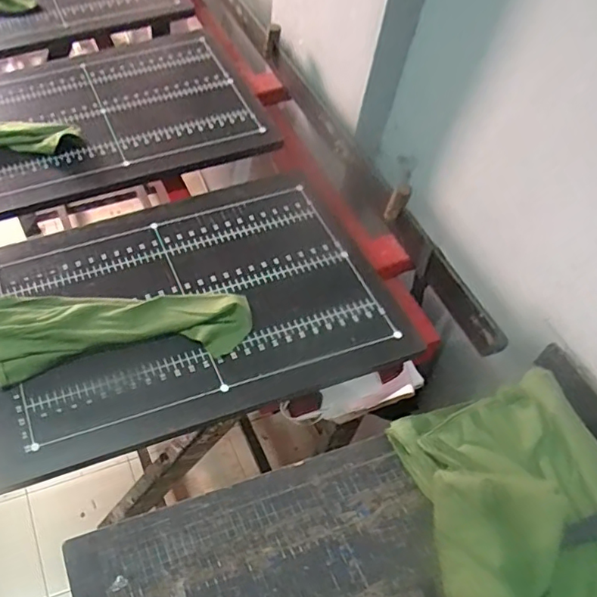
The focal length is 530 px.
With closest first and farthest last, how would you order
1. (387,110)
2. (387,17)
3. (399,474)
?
(399,474)
(387,17)
(387,110)

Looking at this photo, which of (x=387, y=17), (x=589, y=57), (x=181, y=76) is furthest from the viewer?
(x=181, y=76)

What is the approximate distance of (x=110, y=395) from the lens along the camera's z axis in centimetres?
64.5

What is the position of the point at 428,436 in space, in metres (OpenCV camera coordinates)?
(0.140, 0.161, 0.613)

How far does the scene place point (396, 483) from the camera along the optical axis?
0.619 meters

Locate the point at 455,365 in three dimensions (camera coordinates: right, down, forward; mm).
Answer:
(264, 132, 999)

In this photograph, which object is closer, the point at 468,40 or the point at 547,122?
the point at 547,122

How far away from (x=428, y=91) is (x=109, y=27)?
0.644m

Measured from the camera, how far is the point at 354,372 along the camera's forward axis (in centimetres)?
72.5

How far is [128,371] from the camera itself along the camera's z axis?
66.9 cm

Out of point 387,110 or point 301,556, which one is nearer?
point 301,556

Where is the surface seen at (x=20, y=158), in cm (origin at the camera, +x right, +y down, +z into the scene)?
(-46.8, -22.7, 88.1)

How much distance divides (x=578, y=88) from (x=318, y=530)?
0.564 metres

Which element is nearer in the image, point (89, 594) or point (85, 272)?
point (89, 594)

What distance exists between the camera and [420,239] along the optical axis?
0.828 meters

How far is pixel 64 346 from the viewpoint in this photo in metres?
0.661

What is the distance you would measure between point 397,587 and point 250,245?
0.516m

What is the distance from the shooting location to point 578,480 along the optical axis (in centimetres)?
57.4

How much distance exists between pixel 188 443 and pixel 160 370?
26.2 centimetres

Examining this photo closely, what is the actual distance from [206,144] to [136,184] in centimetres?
14.4

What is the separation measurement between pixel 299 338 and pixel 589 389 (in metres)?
0.363

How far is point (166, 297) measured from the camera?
0.743 m

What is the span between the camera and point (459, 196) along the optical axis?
90.3 centimetres
